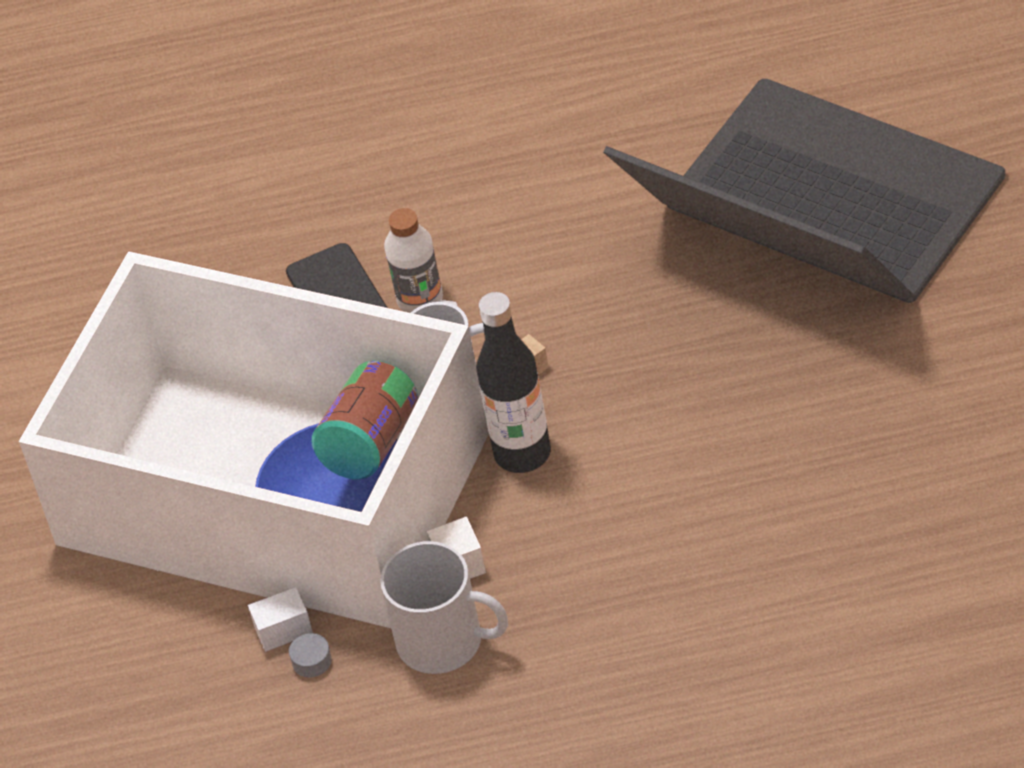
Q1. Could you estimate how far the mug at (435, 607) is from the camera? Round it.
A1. 12 ft.

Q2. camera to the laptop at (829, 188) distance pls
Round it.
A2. 13 ft.

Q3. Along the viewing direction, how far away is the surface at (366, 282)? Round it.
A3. 13 ft.

